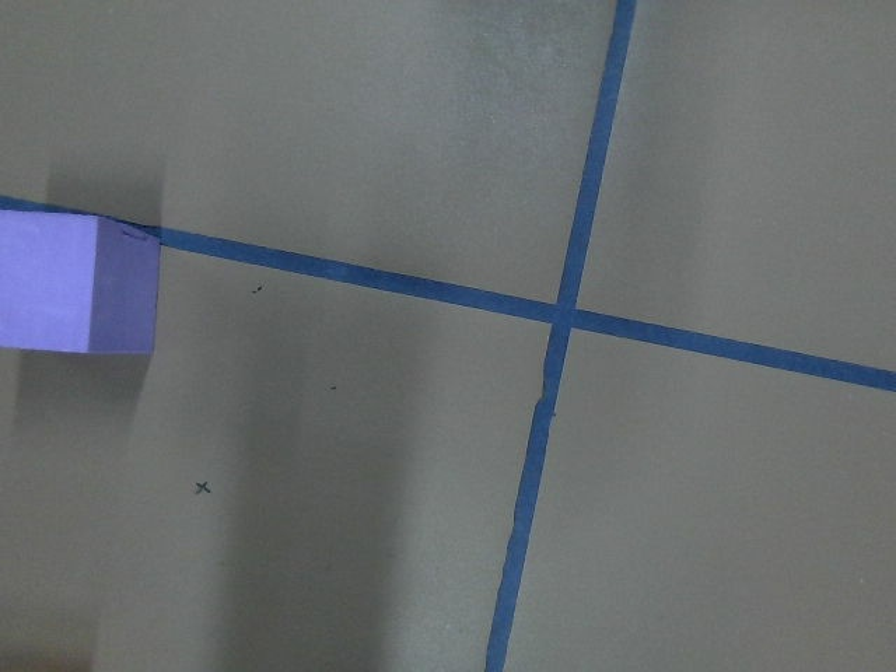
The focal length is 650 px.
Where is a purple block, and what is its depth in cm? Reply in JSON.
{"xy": [79, 273], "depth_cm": 27.8}
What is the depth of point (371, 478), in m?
0.335
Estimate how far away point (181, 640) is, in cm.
33.5
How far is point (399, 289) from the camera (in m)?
0.336
